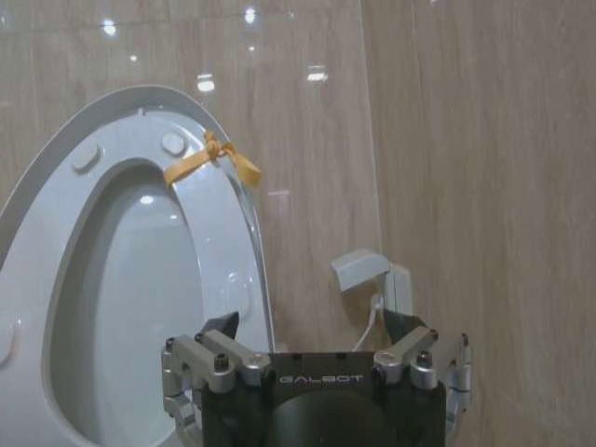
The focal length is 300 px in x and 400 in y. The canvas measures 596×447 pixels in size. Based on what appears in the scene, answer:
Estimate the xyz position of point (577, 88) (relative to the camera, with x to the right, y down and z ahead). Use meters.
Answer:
(0.282, -0.107, 0.304)

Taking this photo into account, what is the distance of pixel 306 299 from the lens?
733 mm

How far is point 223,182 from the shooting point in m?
0.438

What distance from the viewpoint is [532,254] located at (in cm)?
37.4

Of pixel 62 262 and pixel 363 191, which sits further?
pixel 363 191

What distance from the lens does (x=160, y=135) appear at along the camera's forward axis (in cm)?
46.1

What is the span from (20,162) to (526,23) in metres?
0.987

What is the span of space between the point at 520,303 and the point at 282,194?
0.505 m

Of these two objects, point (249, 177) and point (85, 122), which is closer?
point (249, 177)

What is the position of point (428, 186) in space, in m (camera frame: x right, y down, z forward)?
(0.260, -0.063, 0.609)

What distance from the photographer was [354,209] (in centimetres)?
75.6

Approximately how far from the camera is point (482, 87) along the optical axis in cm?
43.5

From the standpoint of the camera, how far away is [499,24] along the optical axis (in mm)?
395

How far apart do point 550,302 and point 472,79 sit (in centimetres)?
25.9

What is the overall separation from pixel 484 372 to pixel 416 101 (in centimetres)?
40.4

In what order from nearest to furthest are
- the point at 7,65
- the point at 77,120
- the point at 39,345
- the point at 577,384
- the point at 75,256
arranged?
the point at 577,384 → the point at 39,345 → the point at 75,256 → the point at 77,120 → the point at 7,65

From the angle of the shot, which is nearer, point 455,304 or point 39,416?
point 39,416

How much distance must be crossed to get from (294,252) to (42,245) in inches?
18.68

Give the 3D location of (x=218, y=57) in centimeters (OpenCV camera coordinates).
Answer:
(-20.6, -32.1, 75.3)

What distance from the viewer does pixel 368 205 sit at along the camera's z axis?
0.759m

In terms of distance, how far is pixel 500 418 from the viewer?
455 millimetres

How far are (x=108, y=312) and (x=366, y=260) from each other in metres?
0.462

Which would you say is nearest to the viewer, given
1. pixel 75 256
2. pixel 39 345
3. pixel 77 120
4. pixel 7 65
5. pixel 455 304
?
pixel 39 345
